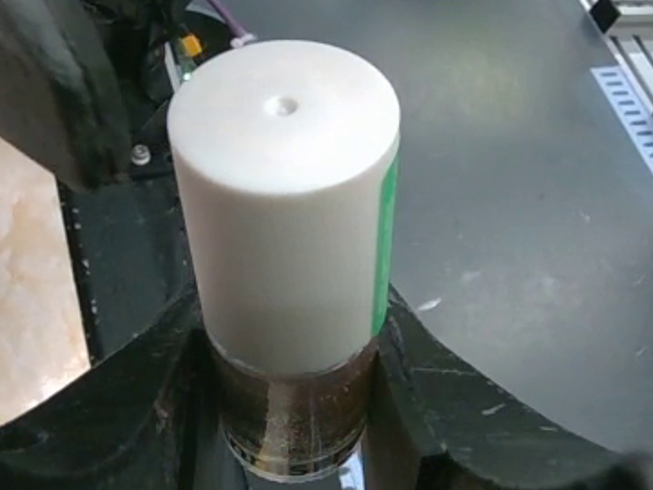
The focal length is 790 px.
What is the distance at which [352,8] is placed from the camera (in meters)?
0.646

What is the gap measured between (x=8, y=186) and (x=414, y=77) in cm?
32.6

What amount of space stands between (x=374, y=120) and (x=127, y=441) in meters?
0.039

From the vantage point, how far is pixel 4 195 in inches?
18.06

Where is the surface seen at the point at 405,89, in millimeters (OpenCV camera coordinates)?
(61, -123, 617)

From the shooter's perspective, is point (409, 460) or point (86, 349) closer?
point (409, 460)

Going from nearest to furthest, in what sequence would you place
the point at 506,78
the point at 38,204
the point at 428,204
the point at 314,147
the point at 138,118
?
the point at 314,147 → the point at 38,204 → the point at 138,118 → the point at 428,204 → the point at 506,78

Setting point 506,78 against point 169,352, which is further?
point 506,78

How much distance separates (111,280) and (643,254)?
0.402 m

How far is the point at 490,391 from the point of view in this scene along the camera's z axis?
0.308ft

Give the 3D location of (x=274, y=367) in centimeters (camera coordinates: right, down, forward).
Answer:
(-0.7, 1.5, 9.9)

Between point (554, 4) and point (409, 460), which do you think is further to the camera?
point (554, 4)

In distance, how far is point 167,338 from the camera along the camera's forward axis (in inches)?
4.23

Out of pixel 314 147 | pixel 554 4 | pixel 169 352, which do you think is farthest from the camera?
pixel 554 4

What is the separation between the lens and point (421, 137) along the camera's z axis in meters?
0.598

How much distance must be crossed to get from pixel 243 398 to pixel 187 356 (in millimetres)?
11

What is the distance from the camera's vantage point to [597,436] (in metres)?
0.517

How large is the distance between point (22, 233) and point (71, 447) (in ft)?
1.348

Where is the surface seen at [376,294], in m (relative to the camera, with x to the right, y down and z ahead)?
(0.006, 0.006, 0.097)

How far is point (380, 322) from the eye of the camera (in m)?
0.105

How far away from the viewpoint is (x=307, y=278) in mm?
83

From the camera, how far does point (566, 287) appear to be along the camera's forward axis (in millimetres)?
571
